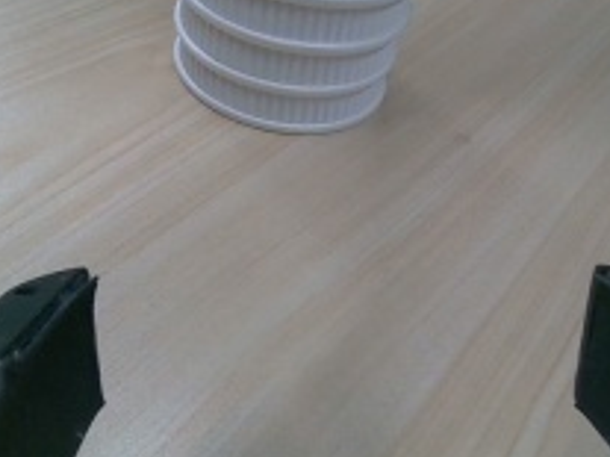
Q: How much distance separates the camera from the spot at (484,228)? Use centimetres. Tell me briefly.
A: The camera is separated from the spot at (484,228) by 20.4cm.
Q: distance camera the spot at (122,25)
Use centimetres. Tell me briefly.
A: The camera depth at the spot at (122,25) is 24.4cm.
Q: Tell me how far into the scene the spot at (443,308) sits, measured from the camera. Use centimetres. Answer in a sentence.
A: The distance from the camera to the spot at (443,308) is 17.9cm.
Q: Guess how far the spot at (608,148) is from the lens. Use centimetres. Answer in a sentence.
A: The camera sees the spot at (608,148) at a depth of 24.7cm.
